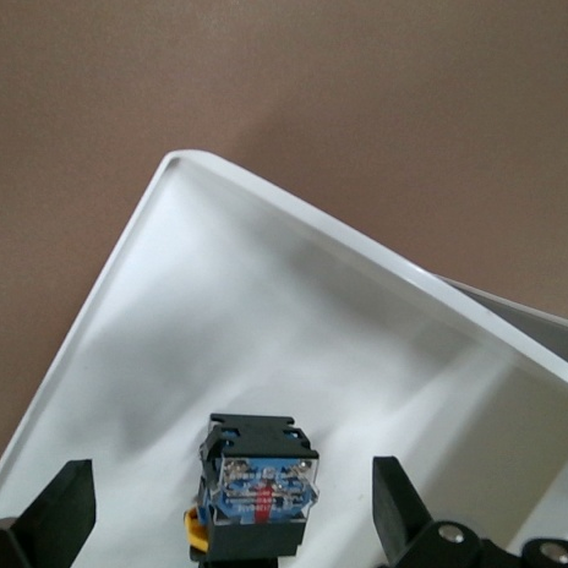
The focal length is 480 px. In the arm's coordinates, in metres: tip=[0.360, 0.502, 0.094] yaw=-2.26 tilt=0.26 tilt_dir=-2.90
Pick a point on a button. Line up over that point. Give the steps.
Button: at (260, 489)
Spot straight below the gripper: (233, 468)
Offset right in the picture ≈ 0.007 m
Offset up in the picture ≈ -0.001 m
Picture right, in the arm's axes = (cos(yaw), sin(yaw)) = (cos(-2.26), sin(-2.26)) = (-0.636, -0.772)
Picture up, in the arm's axes = (-sin(yaw), cos(yaw)) = (0.772, -0.636)
Move = offset right * picture right + offset up * picture up = 0.007 * (-0.636, -0.772) + (-0.001) * (0.772, -0.636) = (-0.005, -0.005) m
Target = tip + move = (0.360, 0.502) + (-0.005, -0.005) = (0.355, 0.497) m
Distance to move = sqrt((-0.005)^2 + (-0.005)^2) = 0.007 m
Lined up to begin with (within 0.02 m)? 0.007 < 0.02, so yes
